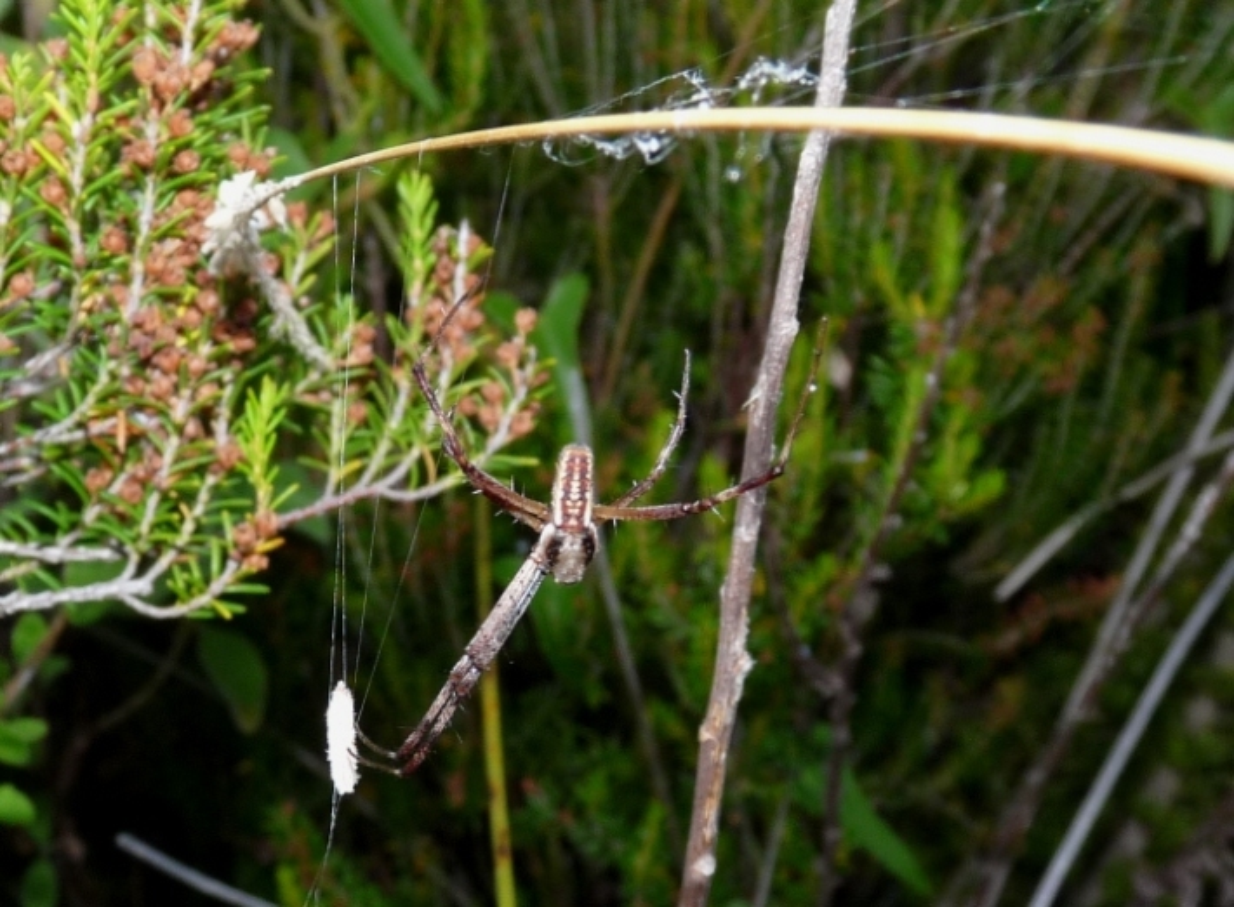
What's the z-distance of the spider @ [551, 548] from the camera (m)? Tell me briefly.
Answer: About 0.15m.
Next, the distance between the green leaf @ [565, 351] and the white fluffy clump @ [341, 739]. (Unit: m) Tell me briefly.
Answer: Best guess: 0.06m.
Looking at this photo, what's the depth of the vertical twig @ [494, 721] (m)? Tell me briefly.
Answer: Roughly 0.19m from the viewpoint.
